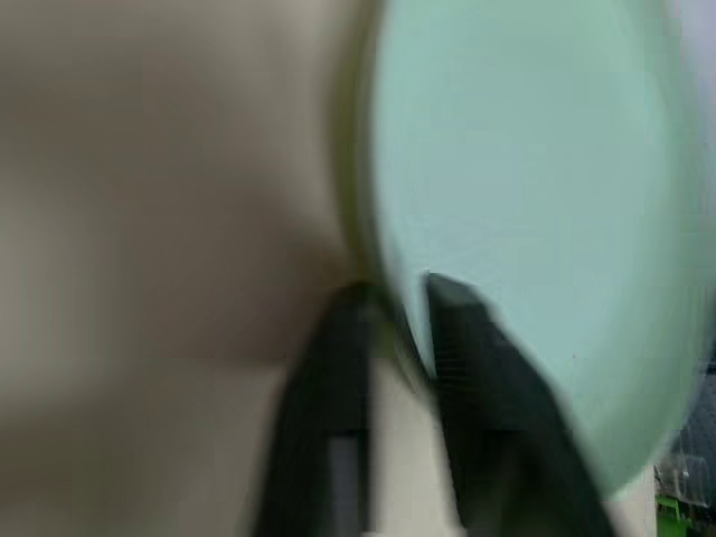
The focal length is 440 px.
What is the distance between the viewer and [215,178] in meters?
0.09

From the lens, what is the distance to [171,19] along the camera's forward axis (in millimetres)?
83

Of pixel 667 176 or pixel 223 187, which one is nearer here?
pixel 223 187

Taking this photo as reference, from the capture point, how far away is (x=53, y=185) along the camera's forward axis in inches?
2.75

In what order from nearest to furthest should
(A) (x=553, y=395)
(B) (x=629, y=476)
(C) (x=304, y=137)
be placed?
(A) (x=553, y=395) → (C) (x=304, y=137) → (B) (x=629, y=476)

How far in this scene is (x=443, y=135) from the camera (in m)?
0.11

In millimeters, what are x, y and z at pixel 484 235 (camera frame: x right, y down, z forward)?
(38, -9, 127)

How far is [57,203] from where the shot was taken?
7.0cm

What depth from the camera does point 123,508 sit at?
7.1 centimetres

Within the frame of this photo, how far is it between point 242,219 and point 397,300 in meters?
0.04

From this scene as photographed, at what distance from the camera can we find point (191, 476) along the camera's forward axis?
76 millimetres

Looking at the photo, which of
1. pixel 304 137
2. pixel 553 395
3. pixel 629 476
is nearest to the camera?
pixel 553 395

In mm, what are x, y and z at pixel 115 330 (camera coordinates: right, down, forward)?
(-40, 11, 74)

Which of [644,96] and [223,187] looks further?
[644,96]

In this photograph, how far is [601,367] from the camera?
0.529ft

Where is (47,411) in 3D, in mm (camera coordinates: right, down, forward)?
(-47, 22, 67)

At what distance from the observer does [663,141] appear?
7.25 inches

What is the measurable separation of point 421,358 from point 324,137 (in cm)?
5.6

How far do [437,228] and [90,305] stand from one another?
0.08m

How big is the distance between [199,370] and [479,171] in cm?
9.1

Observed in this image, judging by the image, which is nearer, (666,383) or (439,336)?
(439,336)

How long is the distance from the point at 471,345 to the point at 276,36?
0.259 ft
